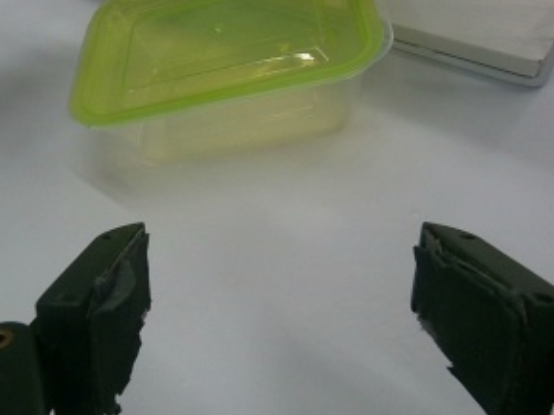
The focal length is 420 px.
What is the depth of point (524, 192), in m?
0.180
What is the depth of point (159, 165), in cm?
24.1
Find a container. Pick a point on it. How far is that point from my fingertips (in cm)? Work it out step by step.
Where the fingertips would meet: pixel (278, 251), depth ≈ 11.2 cm
Container: pixel (224, 56), depth ≈ 24.5 cm
Ahead = object depth - fingertip depth = 24.5 - 11.2 = 13.3 cm
Right of the fingertips ≈ -2.1 cm
Down from the fingertips ≈ -10.7 cm
Distance = √(ahead² + right² + down²) = √(13.3² + (-2.1)² + (-10.7)²) = 17.2 cm
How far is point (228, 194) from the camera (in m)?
0.218
